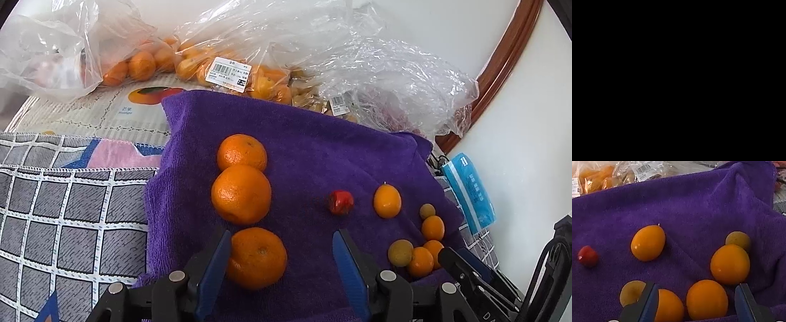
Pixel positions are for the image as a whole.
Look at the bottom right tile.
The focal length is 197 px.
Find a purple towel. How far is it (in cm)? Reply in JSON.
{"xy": [616, 215], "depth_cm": 26.1}
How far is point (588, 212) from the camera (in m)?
0.262
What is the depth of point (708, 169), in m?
0.293
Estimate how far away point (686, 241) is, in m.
0.213
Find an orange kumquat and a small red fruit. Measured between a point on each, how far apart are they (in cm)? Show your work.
Orange kumquat: pixel (648, 242), depth ~ 18.6 cm
Small red fruit: pixel (587, 256), depth ~ 19.0 cm
Offset across the image ~ 7.3 cm
Depth offset = 19.0 - 18.6 = 0.4 cm
Distance = sqrt(offset across the image**2 + depth offset**2) = sqrt(7.3**2 + 0.4**2) = 7.3 cm
